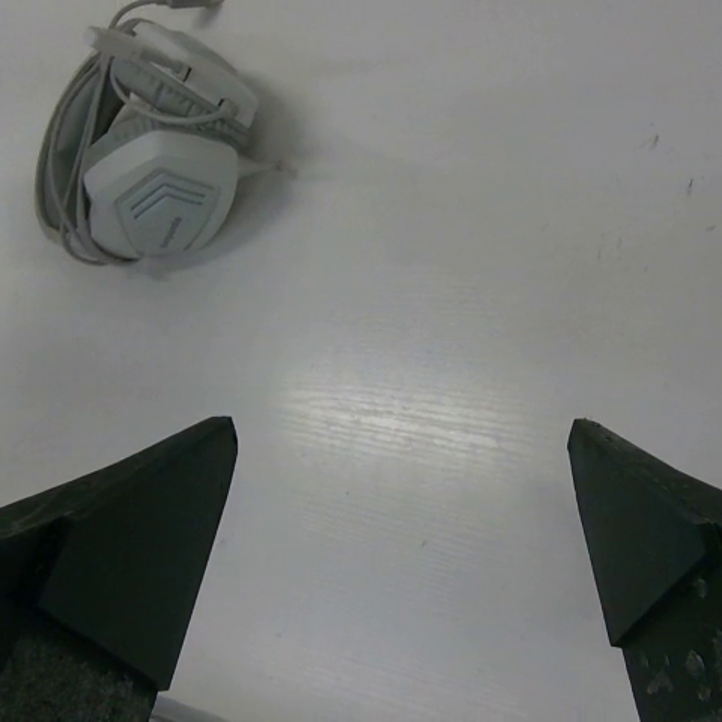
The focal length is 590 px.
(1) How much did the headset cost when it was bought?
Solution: Can't tell from the photo
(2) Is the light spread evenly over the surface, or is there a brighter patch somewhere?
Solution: Brighter patch near the middle
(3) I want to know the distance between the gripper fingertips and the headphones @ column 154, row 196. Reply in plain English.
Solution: I'd put it at 31.2 cm.
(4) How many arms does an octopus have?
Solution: Eight
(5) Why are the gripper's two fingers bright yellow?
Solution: The gripper's fingers aren't yellow; they are very dark, almost black.
